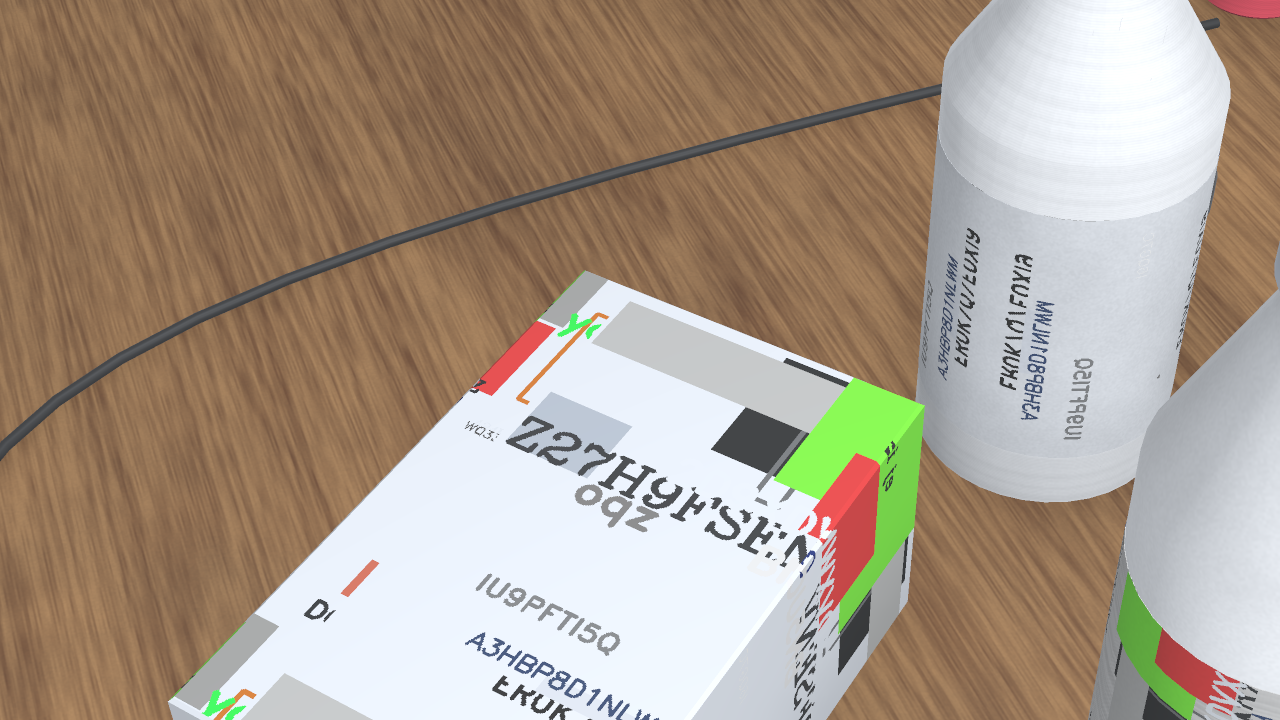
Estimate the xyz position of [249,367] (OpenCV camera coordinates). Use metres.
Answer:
(-0.099, 0.002, 0.529)

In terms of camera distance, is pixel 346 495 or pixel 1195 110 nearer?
pixel 1195 110

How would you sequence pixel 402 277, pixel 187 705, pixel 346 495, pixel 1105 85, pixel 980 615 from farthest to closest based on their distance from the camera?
pixel 402 277, pixel 346 495, pixel 980 615, pixel 1105 85, pixel 187 705

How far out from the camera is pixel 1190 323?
1.739 ft

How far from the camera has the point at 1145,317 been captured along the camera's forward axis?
1.482 ft

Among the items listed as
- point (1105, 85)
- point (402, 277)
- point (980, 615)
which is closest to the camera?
point (1105, 85)

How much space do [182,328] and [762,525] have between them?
201 mm

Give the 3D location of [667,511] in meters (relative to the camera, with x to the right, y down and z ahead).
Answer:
(0.005, 0.029, 0.404)

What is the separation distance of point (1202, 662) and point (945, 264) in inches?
6.24

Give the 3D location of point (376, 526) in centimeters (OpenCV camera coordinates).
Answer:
(-5.1, 3.2, 40.4)

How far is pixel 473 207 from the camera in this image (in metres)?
0.573

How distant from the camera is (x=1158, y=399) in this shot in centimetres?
47.8

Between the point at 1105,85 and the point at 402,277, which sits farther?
the point at 402,277

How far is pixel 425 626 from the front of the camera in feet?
1.264

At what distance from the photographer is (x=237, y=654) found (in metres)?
0.382

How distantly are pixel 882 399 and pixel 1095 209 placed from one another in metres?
0.058

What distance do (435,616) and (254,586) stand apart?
10.3 centimetres

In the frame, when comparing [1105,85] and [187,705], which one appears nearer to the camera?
[187,705]

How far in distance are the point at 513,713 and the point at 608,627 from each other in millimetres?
25

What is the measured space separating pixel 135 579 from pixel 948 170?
20.6cm

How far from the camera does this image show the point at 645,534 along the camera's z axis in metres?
0.400

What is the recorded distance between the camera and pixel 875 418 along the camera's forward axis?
1.379 feet

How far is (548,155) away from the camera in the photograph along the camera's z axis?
23.16 inches
